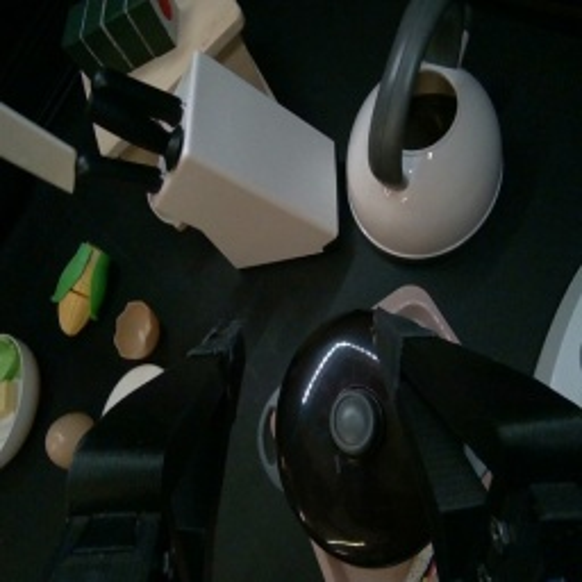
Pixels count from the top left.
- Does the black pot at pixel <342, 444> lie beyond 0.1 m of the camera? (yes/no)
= yes
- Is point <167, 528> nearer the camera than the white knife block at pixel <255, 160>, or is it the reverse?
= point <167, 528>
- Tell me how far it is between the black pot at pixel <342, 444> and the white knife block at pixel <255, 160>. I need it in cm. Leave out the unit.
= 15.6
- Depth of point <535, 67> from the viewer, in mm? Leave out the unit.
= 286
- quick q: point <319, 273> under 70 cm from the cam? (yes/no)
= yes
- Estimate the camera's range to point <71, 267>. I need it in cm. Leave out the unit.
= 37.9
